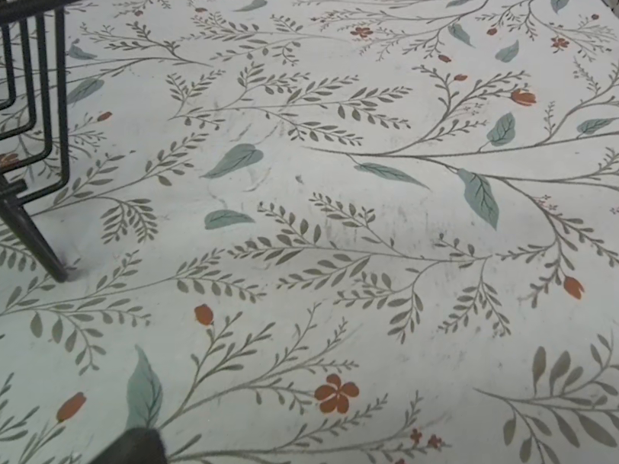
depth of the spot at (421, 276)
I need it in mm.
223 mm

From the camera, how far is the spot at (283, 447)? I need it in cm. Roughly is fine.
19 cm

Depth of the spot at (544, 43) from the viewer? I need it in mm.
331 mm

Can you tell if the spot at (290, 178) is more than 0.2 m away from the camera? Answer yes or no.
yes

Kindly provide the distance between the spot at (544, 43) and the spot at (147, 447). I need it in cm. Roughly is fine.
34 cm

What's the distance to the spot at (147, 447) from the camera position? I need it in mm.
103 mm

